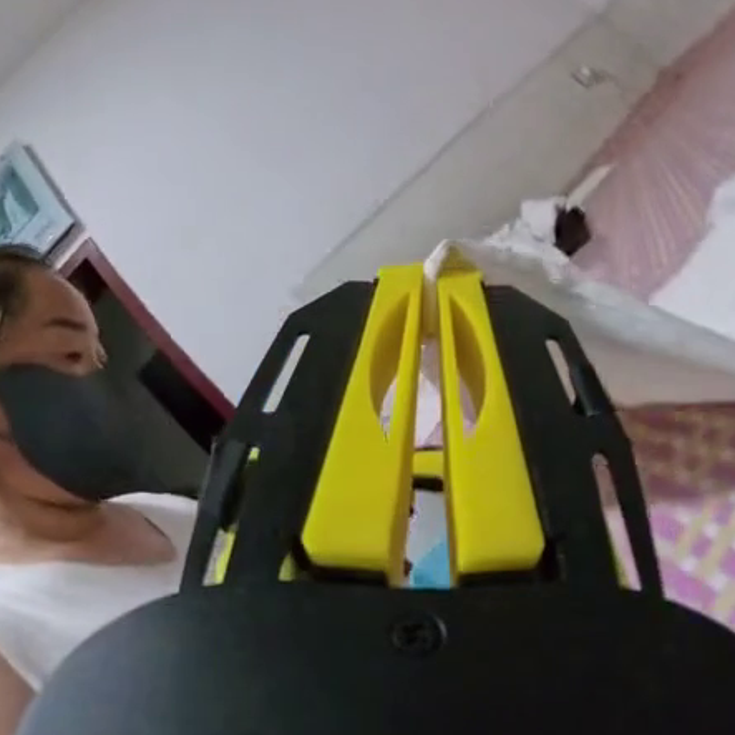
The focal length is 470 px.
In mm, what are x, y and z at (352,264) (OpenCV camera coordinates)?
(-59, -378, 1719)

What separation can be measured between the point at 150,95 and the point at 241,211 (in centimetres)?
69.2

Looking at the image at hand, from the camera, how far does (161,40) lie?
1.638m

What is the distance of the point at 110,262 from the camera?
1792 millimetres

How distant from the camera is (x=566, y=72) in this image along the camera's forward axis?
5.151ft

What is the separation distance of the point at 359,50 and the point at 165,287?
1.242 m

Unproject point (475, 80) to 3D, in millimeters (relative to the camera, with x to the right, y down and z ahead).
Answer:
(415, -1146, 1615)

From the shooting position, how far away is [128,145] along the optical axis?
67.46 inches

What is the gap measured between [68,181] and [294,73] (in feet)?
3.602

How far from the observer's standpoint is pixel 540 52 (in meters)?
1.579

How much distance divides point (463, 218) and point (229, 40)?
1.258m

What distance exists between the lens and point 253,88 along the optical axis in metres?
1.660

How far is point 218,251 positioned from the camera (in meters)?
1.760

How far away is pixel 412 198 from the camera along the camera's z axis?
5.495ft

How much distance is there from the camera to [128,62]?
1.658 metres

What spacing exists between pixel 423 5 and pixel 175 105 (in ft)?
3.754

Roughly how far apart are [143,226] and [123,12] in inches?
41.41

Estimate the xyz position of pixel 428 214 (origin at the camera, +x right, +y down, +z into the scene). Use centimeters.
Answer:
(22.5, -56.8, 168.1)
